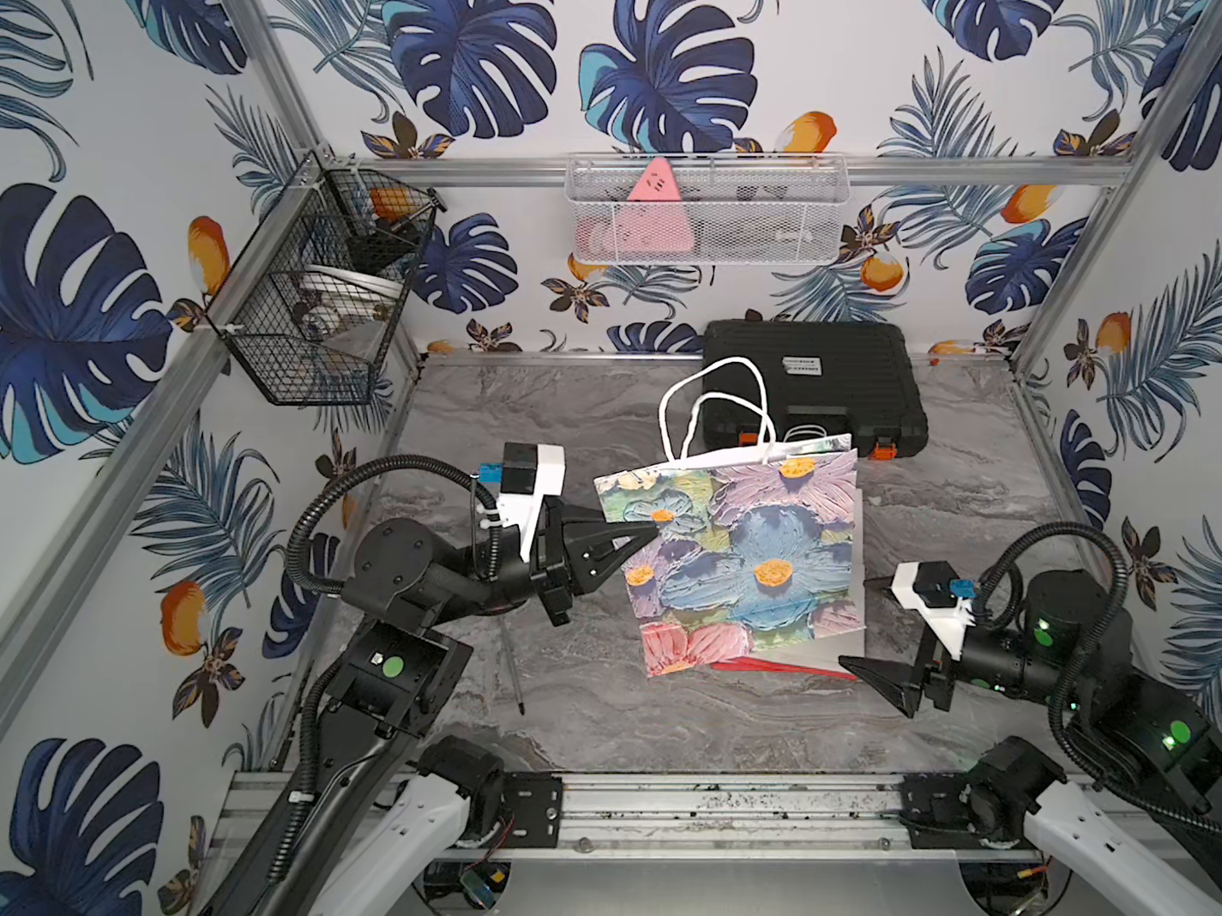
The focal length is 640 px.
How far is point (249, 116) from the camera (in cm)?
82.0
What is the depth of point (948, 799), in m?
0.764
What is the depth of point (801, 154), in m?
0.947
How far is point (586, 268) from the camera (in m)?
1.131
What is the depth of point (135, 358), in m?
0.638
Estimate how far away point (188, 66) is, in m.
0.720
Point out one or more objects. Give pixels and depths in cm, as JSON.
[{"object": "pink triangle item", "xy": [653, 219], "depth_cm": 90.8}, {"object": "black wire basket", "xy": [310, 313], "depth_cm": 85.0}]
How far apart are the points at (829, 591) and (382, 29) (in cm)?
87.1
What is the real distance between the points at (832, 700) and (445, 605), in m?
0.565
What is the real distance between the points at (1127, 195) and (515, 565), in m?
1.026
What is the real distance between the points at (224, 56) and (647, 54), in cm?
51.4
